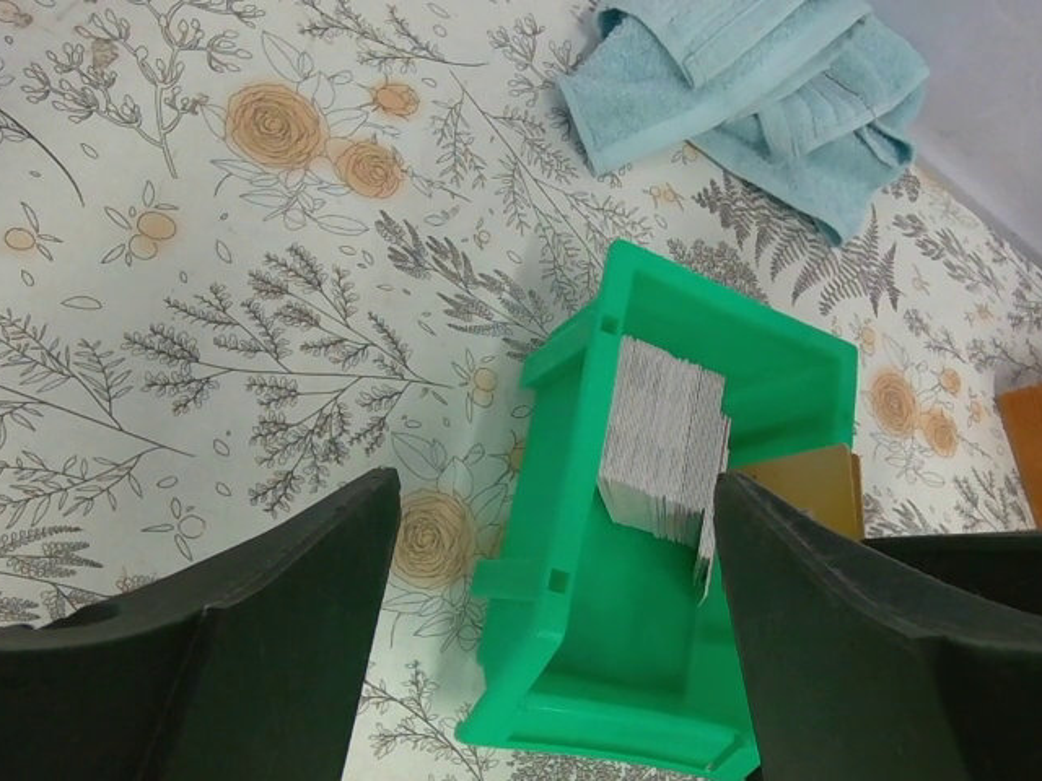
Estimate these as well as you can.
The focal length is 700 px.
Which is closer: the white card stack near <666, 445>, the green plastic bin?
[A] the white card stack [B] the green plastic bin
[A] the white card stack
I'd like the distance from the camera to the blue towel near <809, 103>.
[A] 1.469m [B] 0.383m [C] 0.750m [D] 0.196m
[B] 0.383m
